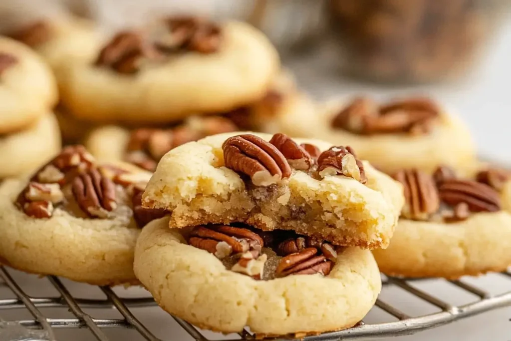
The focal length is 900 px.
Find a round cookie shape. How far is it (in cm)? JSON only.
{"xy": [281, 199], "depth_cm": 23.1}
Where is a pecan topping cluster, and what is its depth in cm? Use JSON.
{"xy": [255, 252], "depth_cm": 22.7}
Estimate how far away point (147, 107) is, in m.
0.337
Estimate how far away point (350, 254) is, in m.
0.237
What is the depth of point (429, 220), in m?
0.267
